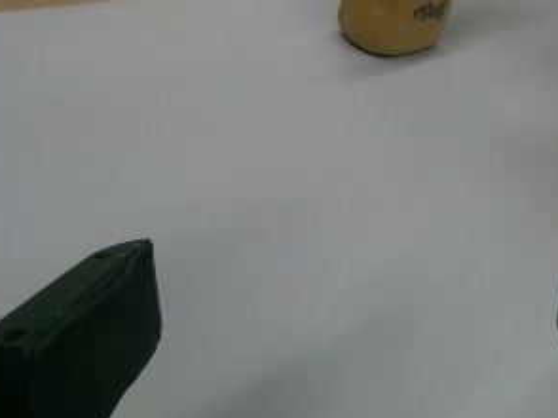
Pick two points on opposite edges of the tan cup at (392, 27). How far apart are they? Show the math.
Real size: about 7.6 cm
Endpoints: (342, 27), (443, 27)
Size in pixels = 443 - 342 = 101 px
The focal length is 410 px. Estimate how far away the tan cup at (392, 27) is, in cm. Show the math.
Depth = focal length * real size / size in pixels = 410 * 7.6 / 101 = 30.9 cm
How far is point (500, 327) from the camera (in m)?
0.161
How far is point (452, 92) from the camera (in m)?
0.285
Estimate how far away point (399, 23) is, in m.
0.288
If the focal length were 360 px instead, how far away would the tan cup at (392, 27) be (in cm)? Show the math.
Depth = focal length * real size / size in pixels = 360 * 7.6 / 101 = 27.1 cm
